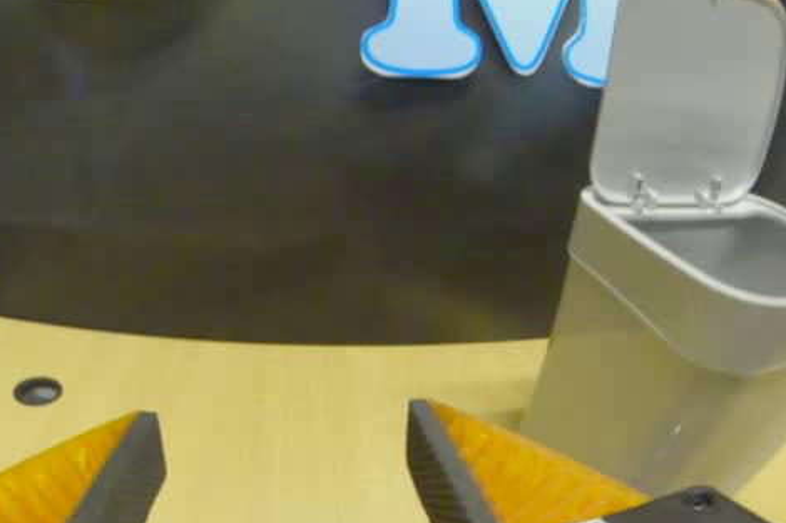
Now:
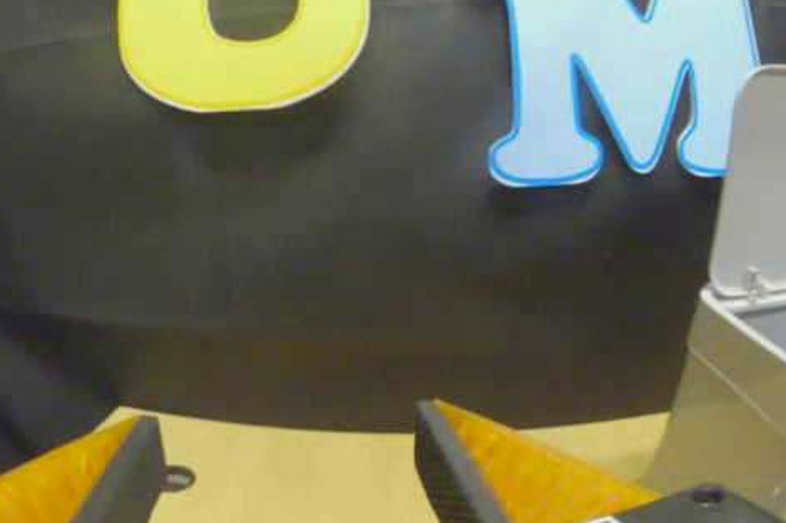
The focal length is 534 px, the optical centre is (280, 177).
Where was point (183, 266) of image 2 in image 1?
[45, 159]
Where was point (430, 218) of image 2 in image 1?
[299, 108]
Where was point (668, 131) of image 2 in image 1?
[553, 36]
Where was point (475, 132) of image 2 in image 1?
[351, 24]
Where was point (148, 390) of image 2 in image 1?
[16, 296]
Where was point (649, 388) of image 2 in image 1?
[532, 299]
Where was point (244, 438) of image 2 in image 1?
[113, 347]
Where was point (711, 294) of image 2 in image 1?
[594, 198]
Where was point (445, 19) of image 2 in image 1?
out of view
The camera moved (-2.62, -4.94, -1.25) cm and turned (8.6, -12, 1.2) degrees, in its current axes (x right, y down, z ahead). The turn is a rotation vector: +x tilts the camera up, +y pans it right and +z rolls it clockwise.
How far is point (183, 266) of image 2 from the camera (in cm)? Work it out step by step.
Match in image 1: (45, 159)
Lens distortion: too large to triangulate
Depth by eye ≈ 59.9 cm
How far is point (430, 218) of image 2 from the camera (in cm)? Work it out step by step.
Match in image 1: (299, 108)
Lens distortion: too large to triangulate
Depth by eye ≈ 54.3 cm
